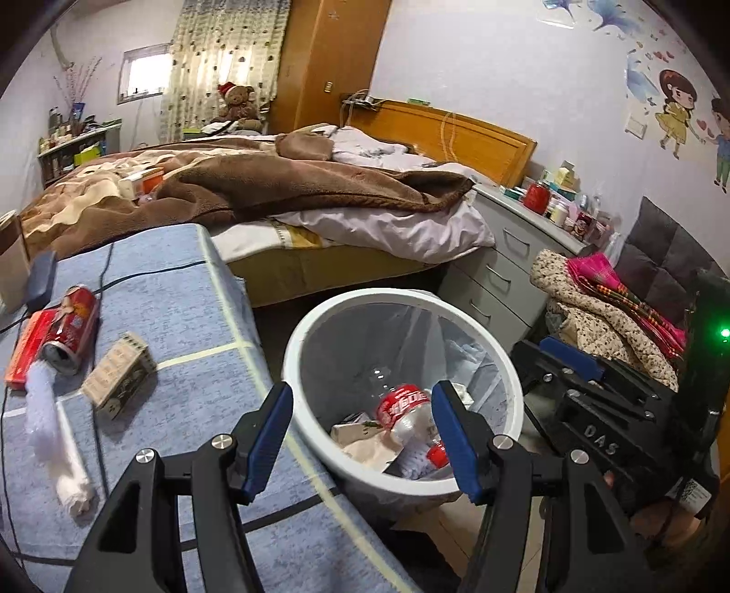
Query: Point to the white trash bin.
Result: (320, 319)
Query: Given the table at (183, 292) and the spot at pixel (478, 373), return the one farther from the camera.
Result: the spot at pixel (478, 373)
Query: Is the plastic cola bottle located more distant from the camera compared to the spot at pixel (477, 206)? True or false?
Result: false
